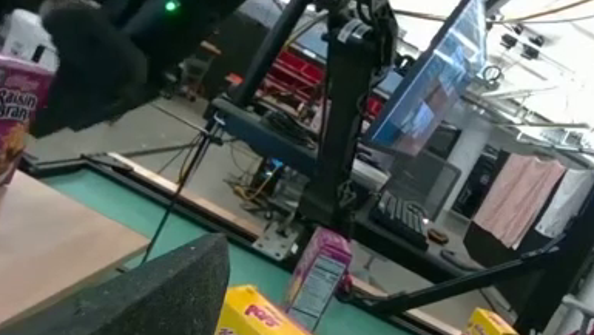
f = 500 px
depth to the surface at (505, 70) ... 4372mm
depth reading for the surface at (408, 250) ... 1109mm
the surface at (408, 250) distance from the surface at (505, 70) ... 3820mm
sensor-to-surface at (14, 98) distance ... 493mm
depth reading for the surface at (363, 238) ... 1107mm
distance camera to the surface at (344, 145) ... 658mm
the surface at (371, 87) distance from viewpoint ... 610mm
